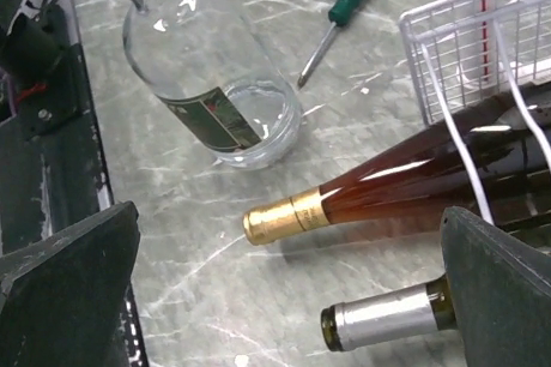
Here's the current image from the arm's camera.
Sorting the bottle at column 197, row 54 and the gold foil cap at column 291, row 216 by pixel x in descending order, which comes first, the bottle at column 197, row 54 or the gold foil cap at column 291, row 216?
the gold foil cap

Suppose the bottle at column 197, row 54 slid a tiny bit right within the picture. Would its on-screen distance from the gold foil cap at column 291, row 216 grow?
no

